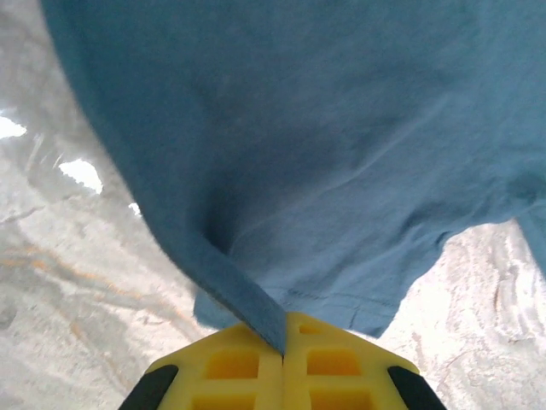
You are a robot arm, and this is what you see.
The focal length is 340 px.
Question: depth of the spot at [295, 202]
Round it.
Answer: 5 inches

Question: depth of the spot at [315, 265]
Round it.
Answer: 6 inches

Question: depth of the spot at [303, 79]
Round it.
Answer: 4 inches

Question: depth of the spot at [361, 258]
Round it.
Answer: 6 inches

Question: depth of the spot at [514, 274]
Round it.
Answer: 8 inches

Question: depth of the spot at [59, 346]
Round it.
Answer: 5 inches

